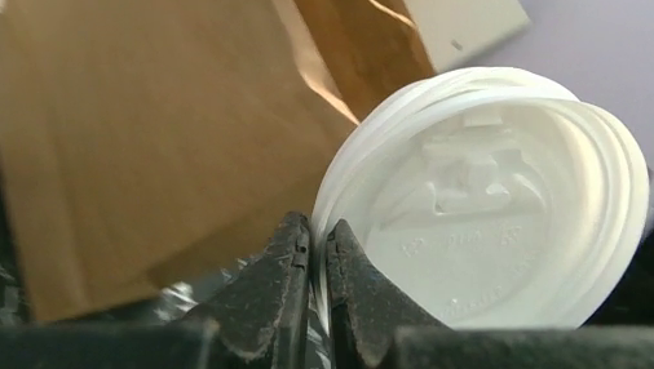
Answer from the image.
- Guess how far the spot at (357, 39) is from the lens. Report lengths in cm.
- Its depth is about 33.5 cm.
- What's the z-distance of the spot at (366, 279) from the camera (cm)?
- About 9.7 cm from the camera.
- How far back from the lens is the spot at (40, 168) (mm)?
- It's 392 mm away.
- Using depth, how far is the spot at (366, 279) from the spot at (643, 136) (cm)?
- I'd say 79.7 cm.
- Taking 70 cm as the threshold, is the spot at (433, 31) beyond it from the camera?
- Yes.
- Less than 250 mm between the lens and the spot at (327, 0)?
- No.
